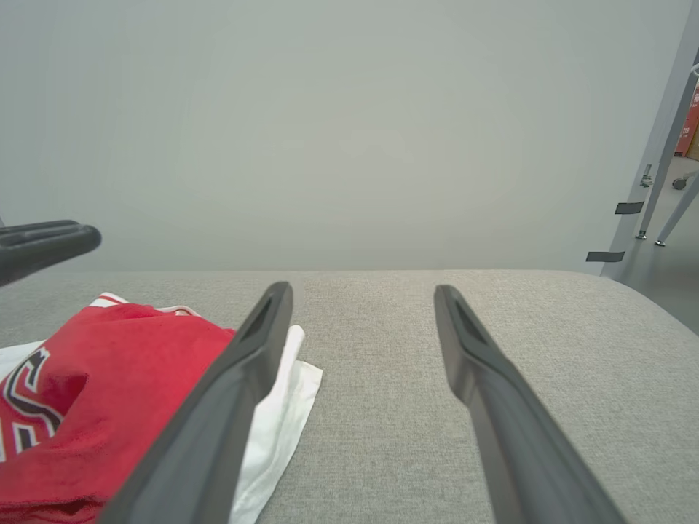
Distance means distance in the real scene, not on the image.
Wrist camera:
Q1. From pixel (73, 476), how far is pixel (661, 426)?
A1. 35 cm

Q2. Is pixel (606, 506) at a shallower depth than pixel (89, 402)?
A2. yep

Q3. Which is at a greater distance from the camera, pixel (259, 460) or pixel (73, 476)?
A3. pixel (259, 460)

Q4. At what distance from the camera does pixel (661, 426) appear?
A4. 24 cm

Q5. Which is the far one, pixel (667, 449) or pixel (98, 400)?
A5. pixel (667, 449)

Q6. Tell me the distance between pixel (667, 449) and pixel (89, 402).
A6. 34 cm

